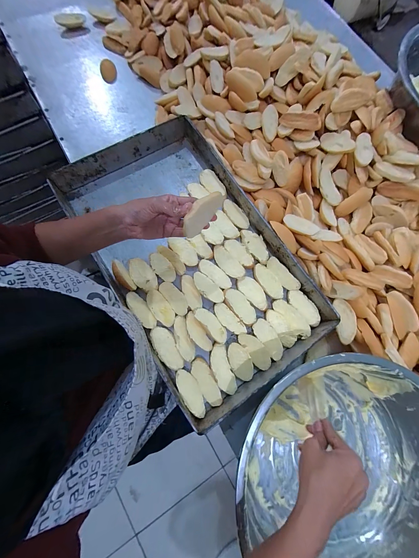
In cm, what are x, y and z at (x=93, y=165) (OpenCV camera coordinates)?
(-27.6, -27.0, 52.9)

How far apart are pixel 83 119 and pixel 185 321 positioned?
63.3cm

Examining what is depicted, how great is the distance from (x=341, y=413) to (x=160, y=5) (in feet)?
3.875

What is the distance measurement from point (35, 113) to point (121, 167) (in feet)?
0.750

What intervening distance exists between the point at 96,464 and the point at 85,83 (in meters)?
0.907

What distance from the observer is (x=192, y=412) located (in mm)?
423

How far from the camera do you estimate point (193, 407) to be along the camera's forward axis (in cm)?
42.8

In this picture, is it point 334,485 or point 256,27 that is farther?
point 256,27

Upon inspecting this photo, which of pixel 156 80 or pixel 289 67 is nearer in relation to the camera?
pixel 289 67

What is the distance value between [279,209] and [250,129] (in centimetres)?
23.0

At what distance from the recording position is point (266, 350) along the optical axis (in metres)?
0.464

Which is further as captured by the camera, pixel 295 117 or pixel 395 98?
pixel 395 98

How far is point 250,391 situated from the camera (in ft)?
1.369

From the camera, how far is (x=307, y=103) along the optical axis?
0.572m

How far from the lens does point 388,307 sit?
0.485 meters

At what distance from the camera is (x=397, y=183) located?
1.762ft

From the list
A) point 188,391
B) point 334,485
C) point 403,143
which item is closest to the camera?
point 334,485

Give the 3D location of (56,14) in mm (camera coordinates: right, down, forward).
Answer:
(-467, -806, 678)

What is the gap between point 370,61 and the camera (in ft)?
2.857

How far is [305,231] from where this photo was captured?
50.5 cm

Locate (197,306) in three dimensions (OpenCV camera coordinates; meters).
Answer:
(-0.027, 0.060, 0.493)

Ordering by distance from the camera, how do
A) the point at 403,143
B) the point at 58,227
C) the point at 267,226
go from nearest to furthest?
the point at 58,227 < the point at 267,226 < the point at 403,143

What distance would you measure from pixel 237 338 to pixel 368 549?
42.9 cm
